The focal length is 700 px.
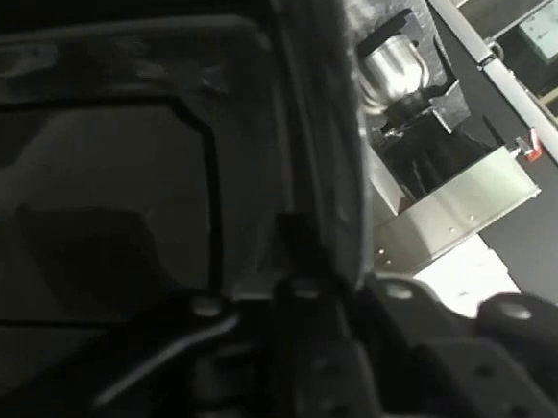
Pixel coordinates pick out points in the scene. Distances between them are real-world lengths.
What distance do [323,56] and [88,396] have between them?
0.084 meters

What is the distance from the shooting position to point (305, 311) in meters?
0.124

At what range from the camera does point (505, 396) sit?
98 mm

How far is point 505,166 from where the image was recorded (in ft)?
4.778

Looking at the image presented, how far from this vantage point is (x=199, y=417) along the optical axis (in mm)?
125

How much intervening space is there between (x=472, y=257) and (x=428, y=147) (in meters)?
0.278

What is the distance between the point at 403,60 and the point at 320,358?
4.831 feet

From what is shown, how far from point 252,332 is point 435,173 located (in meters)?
1.433

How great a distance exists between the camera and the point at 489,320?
12.7 centimetres

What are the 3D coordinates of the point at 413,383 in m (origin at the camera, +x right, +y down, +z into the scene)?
(0.020, 0.026, 0.112)

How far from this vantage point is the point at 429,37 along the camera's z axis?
1.535 m

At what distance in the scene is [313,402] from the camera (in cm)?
9.3

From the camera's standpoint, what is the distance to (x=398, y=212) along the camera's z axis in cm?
152.1

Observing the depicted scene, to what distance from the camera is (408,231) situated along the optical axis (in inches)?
59.47

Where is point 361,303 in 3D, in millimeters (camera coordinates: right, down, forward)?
(15, 17, 135)

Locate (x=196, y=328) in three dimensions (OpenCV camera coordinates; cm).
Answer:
(-1.4, 1.9, 11.4)
